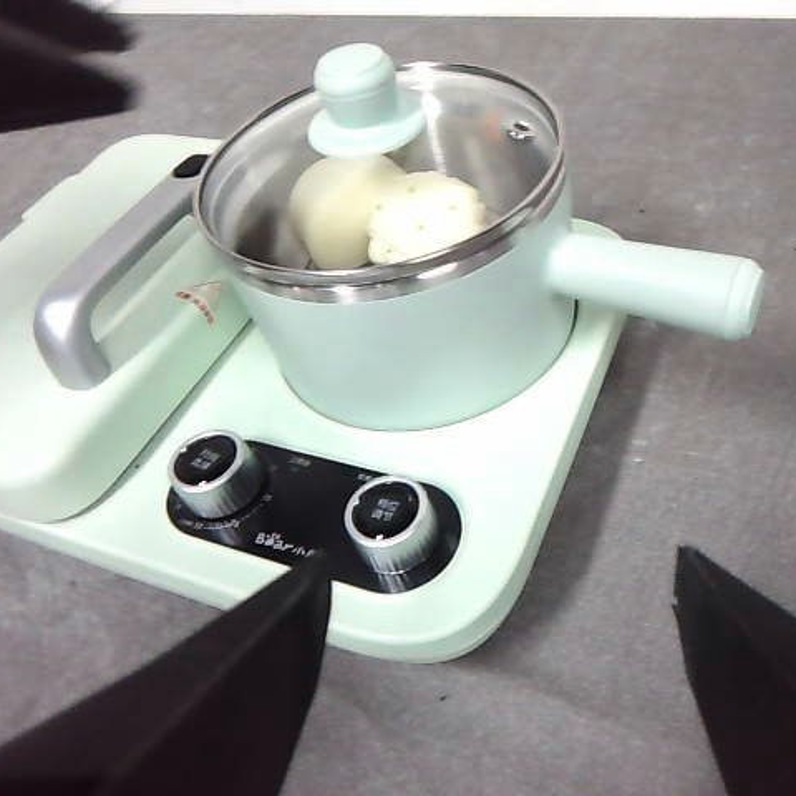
What is the depth value of the knob @ [214, 473]? About 12.1 inches from the camera.
teleop here, will the knob @ [214, 473] fit between the pads at 0.9 inches open? Nope.
